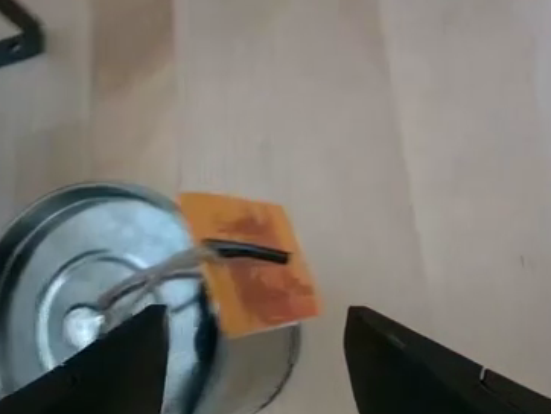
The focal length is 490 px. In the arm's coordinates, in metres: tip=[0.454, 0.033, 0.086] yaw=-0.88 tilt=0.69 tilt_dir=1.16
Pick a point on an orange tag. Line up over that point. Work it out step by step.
Orange tag: at (261, 291)
Where the gripper would land: (255, 327)
Offset right in the image ~ 0.001 m
Offset up in the image ~ 0.008 m
Image right, in the arm's axes = (cos(yaw), sin(yaw)) = (cos(-0.88), sin(-0.88)) = (0.637, -0.771)
Image up, in the arm's axes = (-sin(yaw), cos(yaw)) = (0.771, 0.637)
Move = offset right * image right + offset up * image up = 0.001 * (0.637, -0.771) + 0.008 * (0.771, 0.637) = (0.007, 0.004) m
New position = tip + move = (0.454, 0.033) + (0.007, 0.004) = (0.461, 0.037) m
Distance to move = sqrt(0.007**2 + 0.004**2) = 0.008 m
Lined up to begin with (within 0.02 m)? 0.008 < 0.02, so yes
